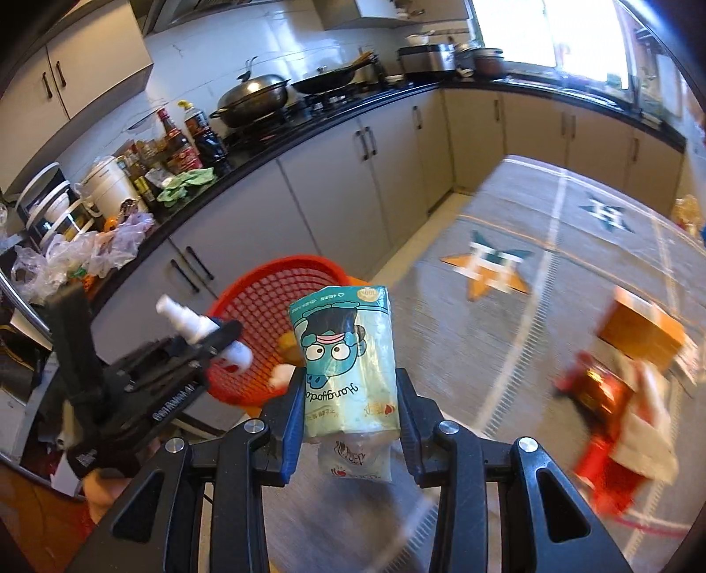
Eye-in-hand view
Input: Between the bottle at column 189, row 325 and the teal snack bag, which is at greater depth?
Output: The bottle.
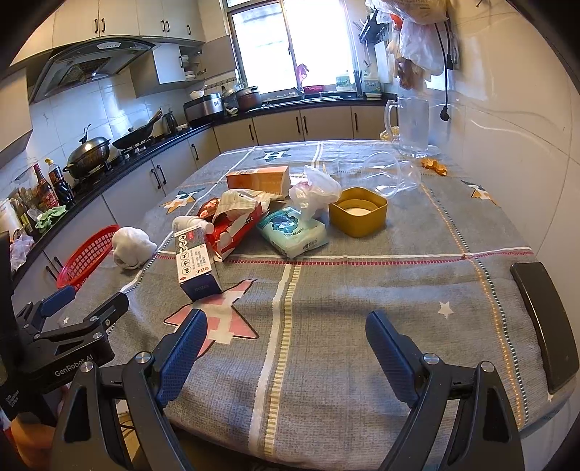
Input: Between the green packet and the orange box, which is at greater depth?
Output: The orange box.
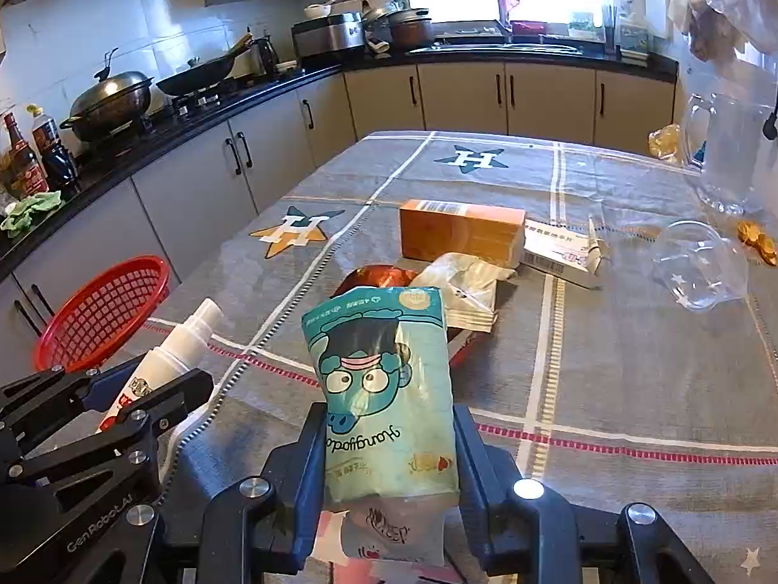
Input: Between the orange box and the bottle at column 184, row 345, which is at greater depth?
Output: The orange box.
